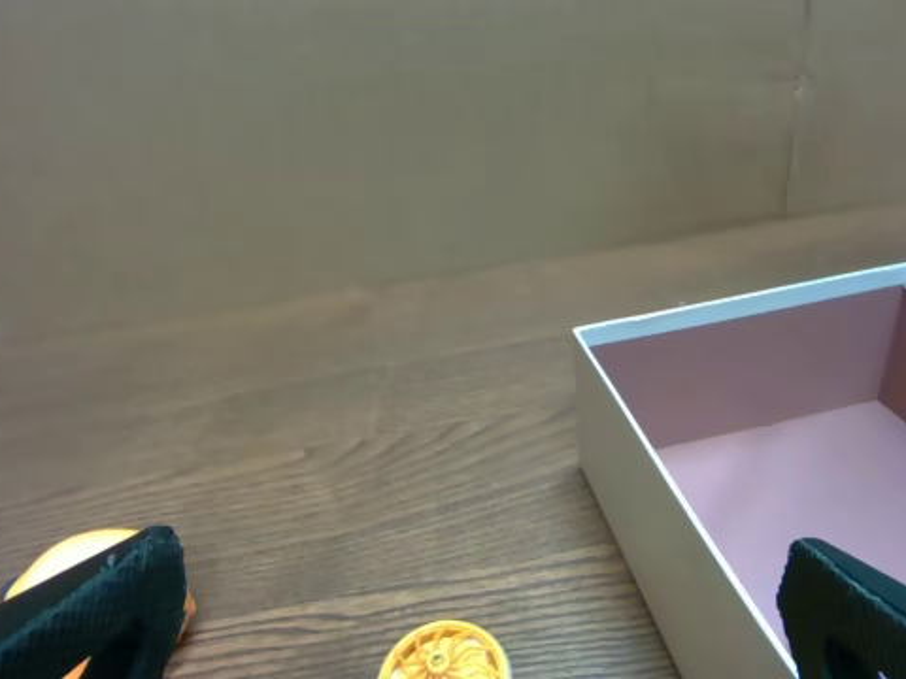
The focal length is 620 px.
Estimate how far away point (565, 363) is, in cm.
44.9
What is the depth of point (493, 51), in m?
0.52
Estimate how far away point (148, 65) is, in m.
0.49
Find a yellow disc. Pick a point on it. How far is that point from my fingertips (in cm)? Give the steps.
Where the fingertips would meet: at (480, 559), depth: about 9.5 cm
Yellow disc: at (450, 649), depth: about 23.9 cm
Ahead = object depth - fingertip depth = 23.9 - 9.5 = 14.4 cm
Right of the fingertips: about -1.4 cm
Down from the fingertips: about 8.7 cm
Straight-line distance = sqrt(ahead^2 + right^2 + down^2) = sqrt(14.4^2 + (-1.4)^2 + 8.7^2) = 16.9 cm
